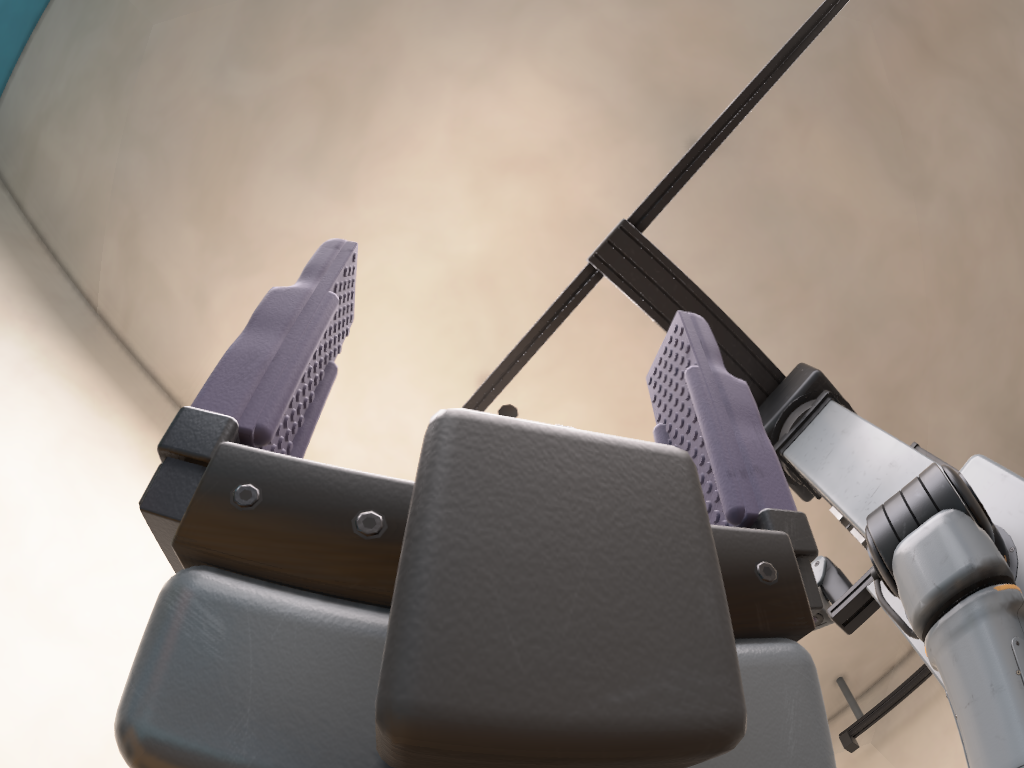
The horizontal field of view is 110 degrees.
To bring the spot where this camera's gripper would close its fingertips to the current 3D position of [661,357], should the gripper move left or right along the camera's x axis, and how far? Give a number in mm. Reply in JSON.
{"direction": "right", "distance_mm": 46}

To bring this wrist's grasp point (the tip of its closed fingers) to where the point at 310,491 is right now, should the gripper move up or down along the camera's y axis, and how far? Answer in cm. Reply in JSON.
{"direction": "down", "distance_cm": 3.6}

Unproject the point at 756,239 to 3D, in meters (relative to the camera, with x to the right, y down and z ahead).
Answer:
(0.668, -0.395, 1.309)

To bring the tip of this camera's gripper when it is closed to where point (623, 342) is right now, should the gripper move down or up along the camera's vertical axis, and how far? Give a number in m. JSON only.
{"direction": "up", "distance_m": 0.091}

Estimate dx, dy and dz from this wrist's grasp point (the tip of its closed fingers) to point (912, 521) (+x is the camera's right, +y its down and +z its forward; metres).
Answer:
(0.327, 0.133, 0.181)

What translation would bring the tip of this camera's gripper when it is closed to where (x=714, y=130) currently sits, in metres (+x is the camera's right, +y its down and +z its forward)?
(0.441, -0.531, 0.852)

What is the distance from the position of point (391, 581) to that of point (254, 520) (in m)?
0.020

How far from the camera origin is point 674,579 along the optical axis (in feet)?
0.149

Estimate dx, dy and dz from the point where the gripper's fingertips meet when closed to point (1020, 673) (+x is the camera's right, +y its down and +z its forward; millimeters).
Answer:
(323, 205, 32)

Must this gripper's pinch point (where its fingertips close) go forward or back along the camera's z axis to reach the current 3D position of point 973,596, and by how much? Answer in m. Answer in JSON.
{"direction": "forward", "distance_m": 0.097}

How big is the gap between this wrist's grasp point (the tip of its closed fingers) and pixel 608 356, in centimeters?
129.5

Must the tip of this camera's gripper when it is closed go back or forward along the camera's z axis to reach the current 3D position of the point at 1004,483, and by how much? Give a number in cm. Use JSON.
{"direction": "forward", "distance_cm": 21.6}

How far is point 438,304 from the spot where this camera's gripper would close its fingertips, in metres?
1.314

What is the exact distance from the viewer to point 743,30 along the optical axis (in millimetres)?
1173

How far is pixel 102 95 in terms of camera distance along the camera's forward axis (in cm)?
138.3

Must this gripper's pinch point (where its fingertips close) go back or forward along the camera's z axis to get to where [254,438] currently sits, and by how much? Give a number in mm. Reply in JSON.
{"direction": "back", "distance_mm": 70}

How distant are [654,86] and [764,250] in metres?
0.539

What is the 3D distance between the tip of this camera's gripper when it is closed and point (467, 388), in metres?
1.334

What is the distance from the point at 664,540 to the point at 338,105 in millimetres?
1615

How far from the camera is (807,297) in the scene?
1326 mm
